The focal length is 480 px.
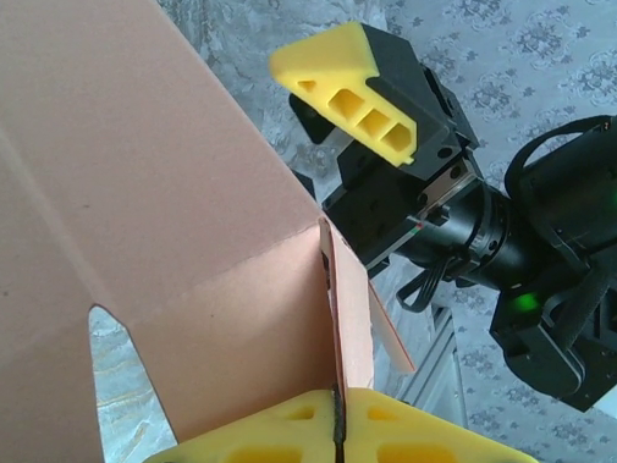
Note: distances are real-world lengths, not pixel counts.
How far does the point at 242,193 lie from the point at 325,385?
1.62 inches

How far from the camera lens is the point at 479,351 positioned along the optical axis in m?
0.742

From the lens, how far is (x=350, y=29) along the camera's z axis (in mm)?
182

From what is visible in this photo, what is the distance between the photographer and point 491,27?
1.886ft

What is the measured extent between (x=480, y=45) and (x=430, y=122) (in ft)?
1.589

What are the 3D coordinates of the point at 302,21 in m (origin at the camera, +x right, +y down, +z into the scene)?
(-0.005, -0.186, 0.426)

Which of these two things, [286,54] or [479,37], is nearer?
[286,54]

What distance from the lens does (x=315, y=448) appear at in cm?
6.7

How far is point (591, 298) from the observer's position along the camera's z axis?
23.6 centimetres

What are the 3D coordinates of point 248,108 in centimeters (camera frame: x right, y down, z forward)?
(-4.4, -9.2, 36.1)

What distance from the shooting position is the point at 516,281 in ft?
0.858

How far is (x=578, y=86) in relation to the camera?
21.61 inches

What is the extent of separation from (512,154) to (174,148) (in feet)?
1.965

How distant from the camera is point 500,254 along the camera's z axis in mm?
243

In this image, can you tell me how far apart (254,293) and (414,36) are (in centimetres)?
62.2

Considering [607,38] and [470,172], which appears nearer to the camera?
[470,172]

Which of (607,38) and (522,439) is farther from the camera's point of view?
(522,439)

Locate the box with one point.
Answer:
[95, 186]
